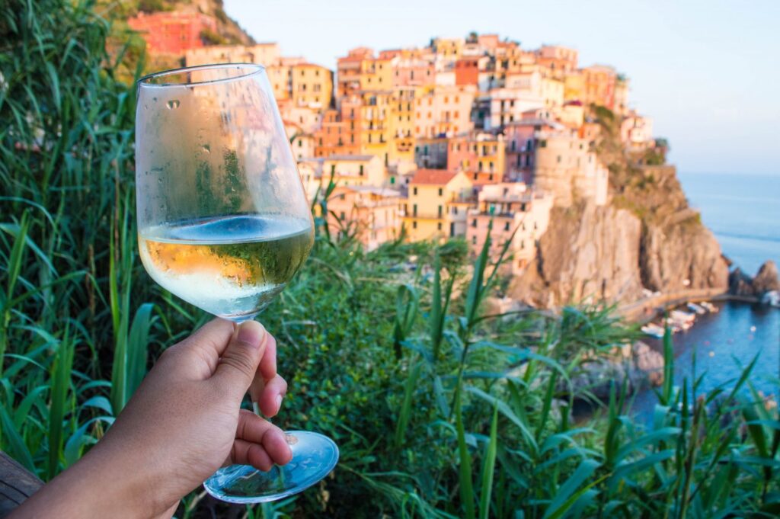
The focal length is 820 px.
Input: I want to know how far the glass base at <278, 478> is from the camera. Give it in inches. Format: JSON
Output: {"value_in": 17.6}
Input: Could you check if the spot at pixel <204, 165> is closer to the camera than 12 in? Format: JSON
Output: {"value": false}
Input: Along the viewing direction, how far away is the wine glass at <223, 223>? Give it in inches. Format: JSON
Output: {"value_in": 14.9}
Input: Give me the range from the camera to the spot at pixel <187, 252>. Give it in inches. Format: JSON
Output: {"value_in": 14.7}
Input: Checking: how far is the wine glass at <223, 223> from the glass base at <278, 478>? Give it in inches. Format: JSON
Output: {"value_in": 6.0}
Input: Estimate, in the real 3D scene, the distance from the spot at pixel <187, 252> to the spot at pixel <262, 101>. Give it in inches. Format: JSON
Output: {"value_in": 3.2}
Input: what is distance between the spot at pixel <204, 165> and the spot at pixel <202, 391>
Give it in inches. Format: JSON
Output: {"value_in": 4.0}
